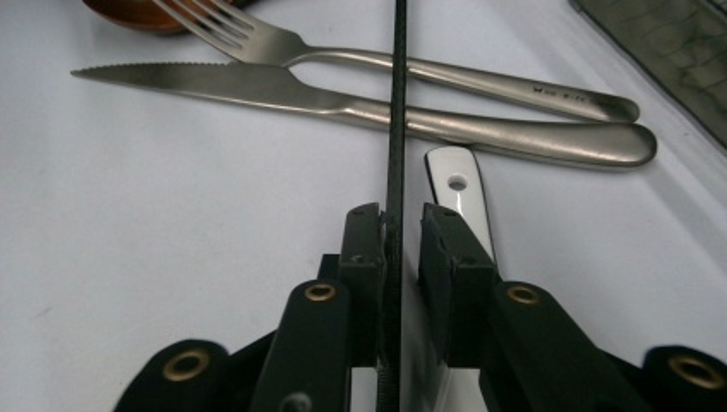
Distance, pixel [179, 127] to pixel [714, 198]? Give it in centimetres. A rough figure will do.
19
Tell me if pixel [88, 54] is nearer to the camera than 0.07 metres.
nope
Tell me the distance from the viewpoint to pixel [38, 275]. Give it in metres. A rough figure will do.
0.13
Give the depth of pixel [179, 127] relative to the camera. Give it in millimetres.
147
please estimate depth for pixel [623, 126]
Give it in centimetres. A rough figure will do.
13
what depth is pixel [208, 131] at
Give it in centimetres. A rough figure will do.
15
